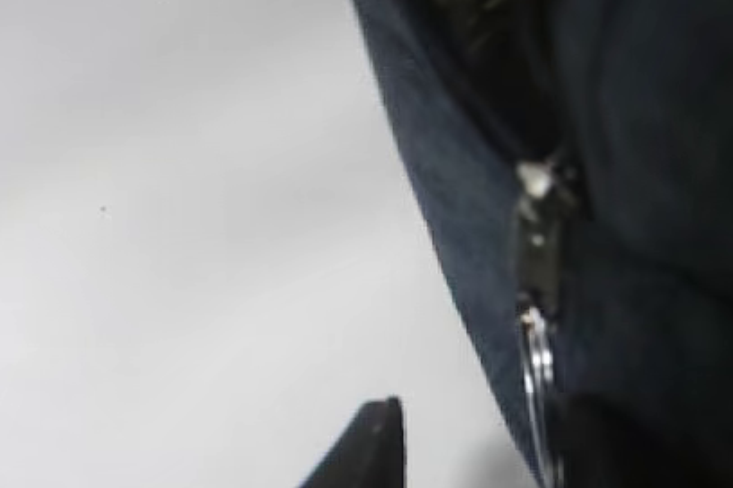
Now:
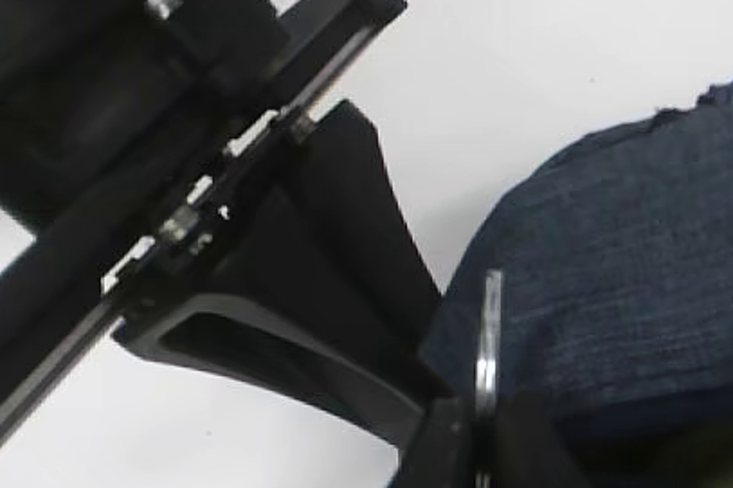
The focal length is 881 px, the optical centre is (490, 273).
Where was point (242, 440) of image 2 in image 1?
[157, 216]
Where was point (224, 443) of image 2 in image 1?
[129, 224]
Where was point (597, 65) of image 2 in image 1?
out of view
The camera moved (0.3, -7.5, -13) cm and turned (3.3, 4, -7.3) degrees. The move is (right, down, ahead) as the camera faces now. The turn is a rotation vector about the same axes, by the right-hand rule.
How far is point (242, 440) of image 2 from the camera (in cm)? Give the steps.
Match in image 1: (157, 216)
Lens distortion: small
Corrected for the turn = (157, 216) rotated by (-3.3, -4, 7.3) degrees = (93, 219)
Disparity in y = 219 - 440 = -221 px
Pixels from centre = 219 - 273 = -54 px
Depth = (focal length × move down - pixels from centre × move ahead) / disparity = (881 × (-7.5) - (-54) × (-13)) / (-221) = (-6607.5 - 702) / (-221) = -7309.5 / (-221) = 33.1 cm
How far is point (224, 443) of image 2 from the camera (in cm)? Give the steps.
Match in image 1: (129, 224)
Lens distortion: small
Corrected for the turn = (129, 224) rotated by (-3.3, -4, 7.3) degrees = (63, 223)
Disparity in y = 223 - 443 = -220 px
Pixels from centre = 223 - 273 = -50 px
Depth = (focal length × move down - pixels from centre × move ahead) / disparity = (881 × (-7.5) - (-50) × (-13)) / (-220) = (-6607.5 - 650) / (-220) = -7257.5 / (-220) = 33.0 cm
